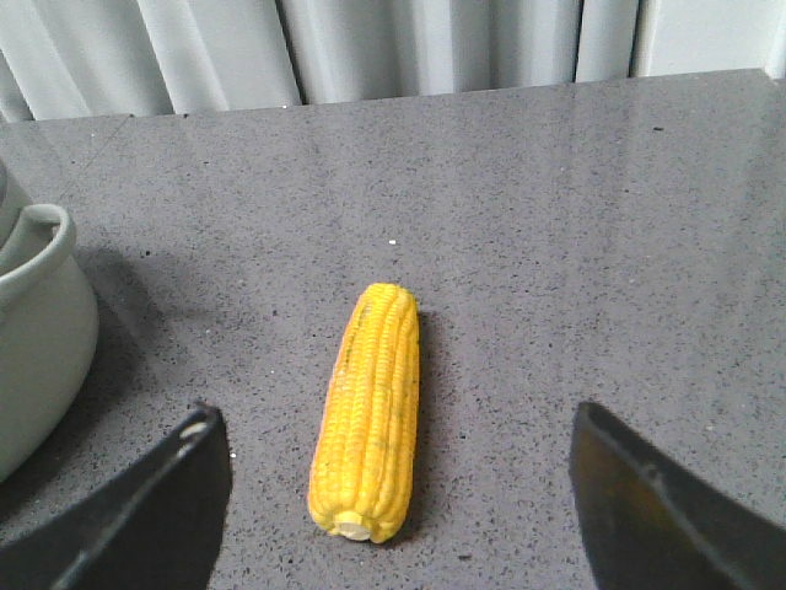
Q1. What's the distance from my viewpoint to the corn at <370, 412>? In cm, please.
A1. 30.1

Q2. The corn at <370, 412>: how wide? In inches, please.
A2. 1.9

